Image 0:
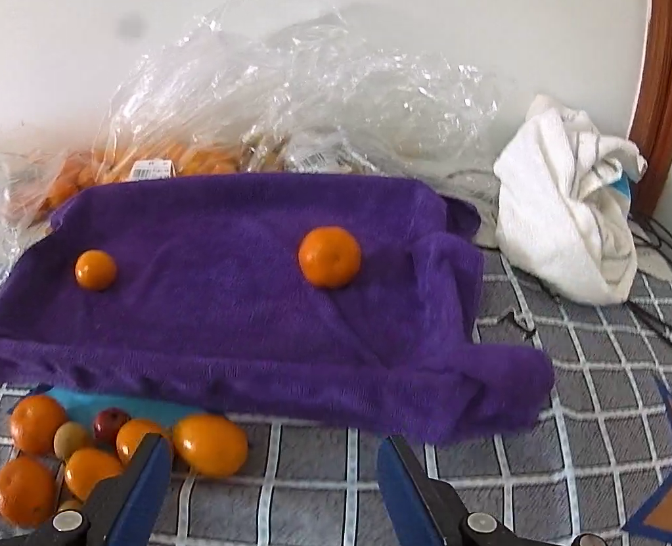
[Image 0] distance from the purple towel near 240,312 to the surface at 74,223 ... 19.8 cm
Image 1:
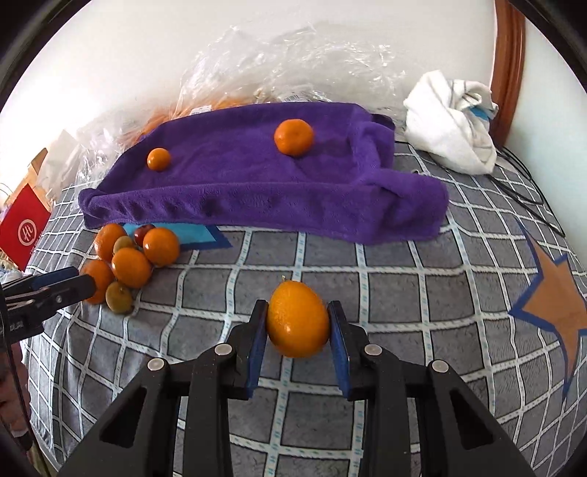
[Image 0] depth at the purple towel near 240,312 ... 26.9 cm
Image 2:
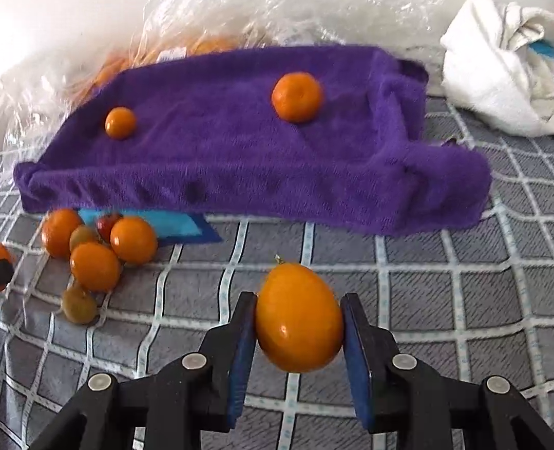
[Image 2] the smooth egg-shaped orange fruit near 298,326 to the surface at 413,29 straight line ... 40.5 cm
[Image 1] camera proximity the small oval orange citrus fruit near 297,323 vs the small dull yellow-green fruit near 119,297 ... The small oval orange citrus fruit
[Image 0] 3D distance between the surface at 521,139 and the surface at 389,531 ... 33.9 cm
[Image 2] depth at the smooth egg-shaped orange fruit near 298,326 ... 9.8 cm
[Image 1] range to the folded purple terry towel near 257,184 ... 15.7 cm
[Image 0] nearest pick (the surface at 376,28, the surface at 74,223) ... The surface at 74,223
